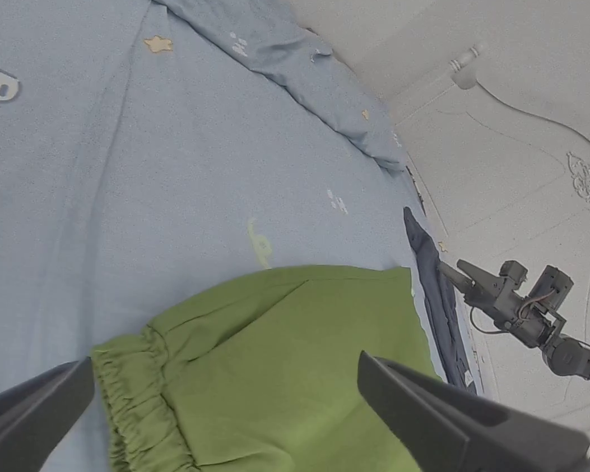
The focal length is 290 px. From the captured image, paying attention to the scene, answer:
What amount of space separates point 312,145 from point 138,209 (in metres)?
0.334

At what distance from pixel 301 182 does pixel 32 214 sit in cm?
28.7

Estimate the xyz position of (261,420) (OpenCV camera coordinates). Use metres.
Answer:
(-0.014, 0.103, 0.148)

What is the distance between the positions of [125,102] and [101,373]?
0.188 metres

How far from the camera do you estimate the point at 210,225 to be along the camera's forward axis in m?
0.202

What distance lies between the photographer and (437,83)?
1.150 metres

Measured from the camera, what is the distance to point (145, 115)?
194 mm

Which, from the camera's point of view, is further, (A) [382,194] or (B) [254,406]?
(A) [382,194]

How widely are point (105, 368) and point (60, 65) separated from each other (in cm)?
20.4

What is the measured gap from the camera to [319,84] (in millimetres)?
528

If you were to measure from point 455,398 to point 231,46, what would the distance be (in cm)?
45.4

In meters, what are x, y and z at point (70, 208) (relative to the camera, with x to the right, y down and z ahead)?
(-0.116, -0.013, 0.122)

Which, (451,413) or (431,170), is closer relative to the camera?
(451,413)

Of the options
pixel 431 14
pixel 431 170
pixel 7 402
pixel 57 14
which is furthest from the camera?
pixel 431 14

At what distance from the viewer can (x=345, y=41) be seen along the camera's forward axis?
144.3 cm

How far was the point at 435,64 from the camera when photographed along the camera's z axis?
1.222m

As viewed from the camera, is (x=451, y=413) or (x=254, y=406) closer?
(x=451, y=413)

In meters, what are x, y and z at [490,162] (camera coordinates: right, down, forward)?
(0.711, -0.247, 0.962)

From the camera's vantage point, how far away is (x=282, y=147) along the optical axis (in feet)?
1.172

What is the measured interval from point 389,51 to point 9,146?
1788 millimetres

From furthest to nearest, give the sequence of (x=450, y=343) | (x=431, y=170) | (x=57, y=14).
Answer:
(x=431, y=170)
(x=450, y=343)
(x=57, y=14)

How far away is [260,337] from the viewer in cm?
17.8

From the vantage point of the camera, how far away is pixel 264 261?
234 millimetres
